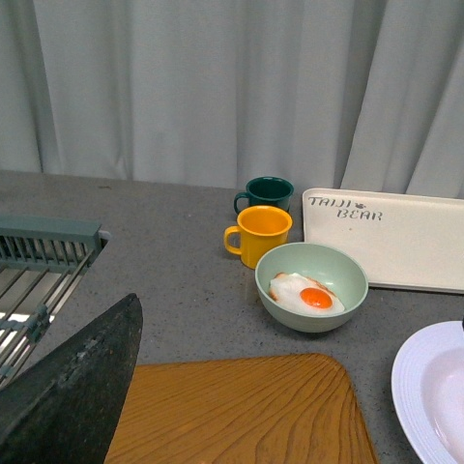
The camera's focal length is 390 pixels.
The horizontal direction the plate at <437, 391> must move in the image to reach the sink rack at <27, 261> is left.
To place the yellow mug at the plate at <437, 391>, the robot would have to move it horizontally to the right in the image.
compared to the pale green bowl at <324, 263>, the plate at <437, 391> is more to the right in this shot.
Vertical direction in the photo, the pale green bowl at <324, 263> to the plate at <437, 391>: down.
